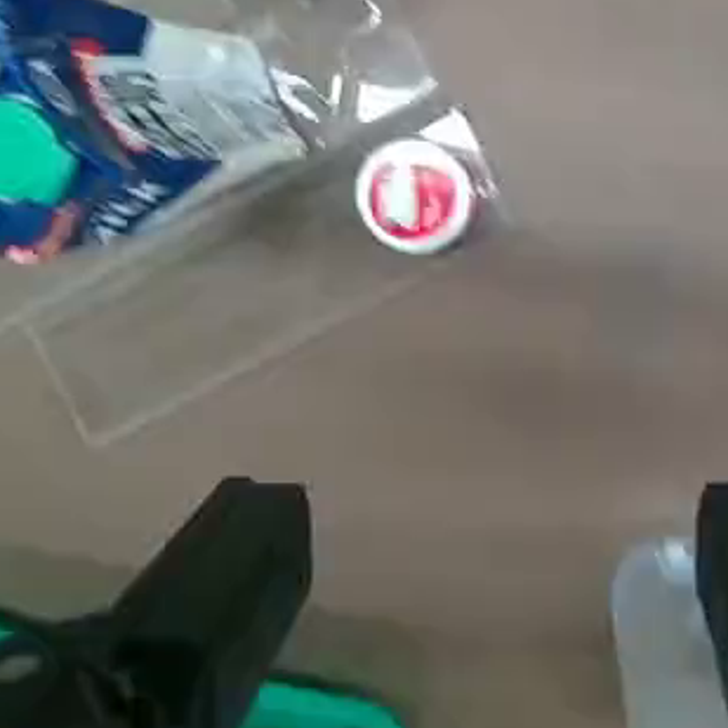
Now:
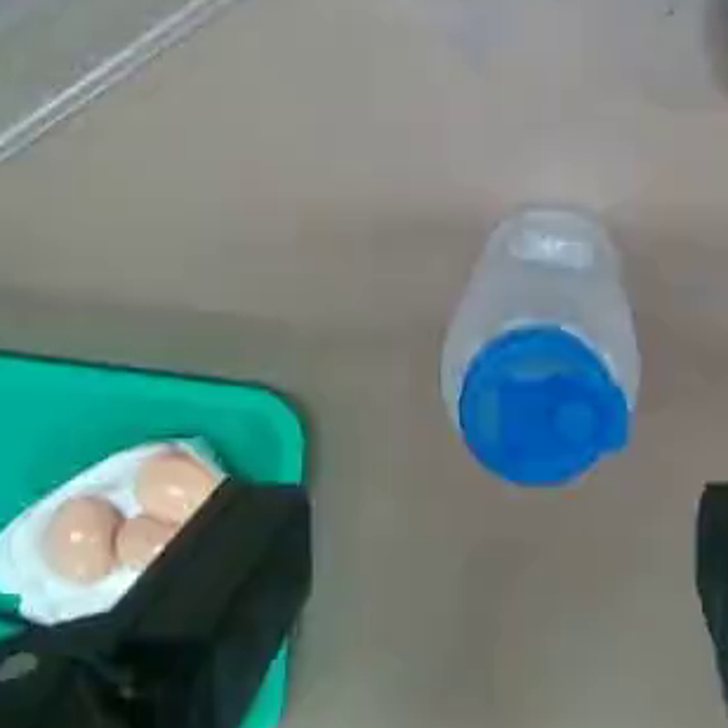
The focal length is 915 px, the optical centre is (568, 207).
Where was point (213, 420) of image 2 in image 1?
[309, 726]
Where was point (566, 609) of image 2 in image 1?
out of view
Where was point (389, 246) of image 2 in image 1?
[518, 559]
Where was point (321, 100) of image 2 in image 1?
[467, 407]
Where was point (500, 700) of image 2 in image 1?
out of view
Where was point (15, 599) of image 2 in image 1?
out of view
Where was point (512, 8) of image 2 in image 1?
[668, 334]
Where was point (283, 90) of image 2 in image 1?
[430, 395]
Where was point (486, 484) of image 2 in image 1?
out of view
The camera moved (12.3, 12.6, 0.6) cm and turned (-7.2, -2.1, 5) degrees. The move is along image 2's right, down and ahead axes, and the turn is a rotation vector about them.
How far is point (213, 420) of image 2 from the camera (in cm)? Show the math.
In image 1: (309, 726)
Lens distortion: small
With the camera's turn undone = (309, 726) rotated by (7.2, 2.1, -5) degrees = (397, 597)
Disparity in x = 397 - 213 = 184 px
Pixels from centre = 397 - 568 = -171 px
Depth = (focal length * move right - pixels from centre * move ahead) / disparity = (915 * 12.3 - (-171) * 0.6) / 184 = (11254.5 - (-102.6)) / 184 = 11357.1 / 184 = 61.7 cm
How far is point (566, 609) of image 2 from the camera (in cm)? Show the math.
In image 1: out of view, so can't triangulate
Estimated depth ≈ 64.3 cm
